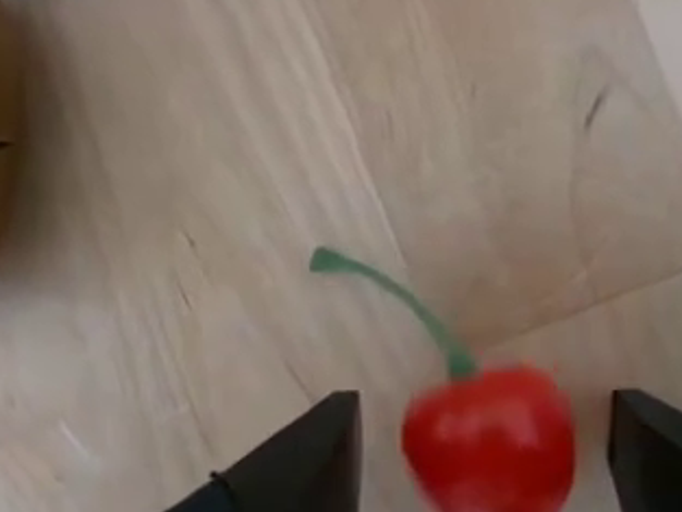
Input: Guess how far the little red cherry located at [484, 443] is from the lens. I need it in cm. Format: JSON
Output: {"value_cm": 9.7}
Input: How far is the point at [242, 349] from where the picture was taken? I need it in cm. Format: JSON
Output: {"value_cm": 12.4}
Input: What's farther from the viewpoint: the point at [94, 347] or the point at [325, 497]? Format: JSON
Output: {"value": "point at [94, 347]"}
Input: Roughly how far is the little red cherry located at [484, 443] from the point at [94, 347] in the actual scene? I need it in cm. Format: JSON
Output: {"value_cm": 7.6}
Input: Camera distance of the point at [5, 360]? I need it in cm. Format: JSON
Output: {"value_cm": 14.2}
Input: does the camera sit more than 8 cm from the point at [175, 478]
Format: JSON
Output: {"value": true}
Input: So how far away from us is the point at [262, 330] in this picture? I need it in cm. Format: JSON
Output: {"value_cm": 12.3}
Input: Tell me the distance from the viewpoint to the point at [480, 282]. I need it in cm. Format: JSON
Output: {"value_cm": 11.0}
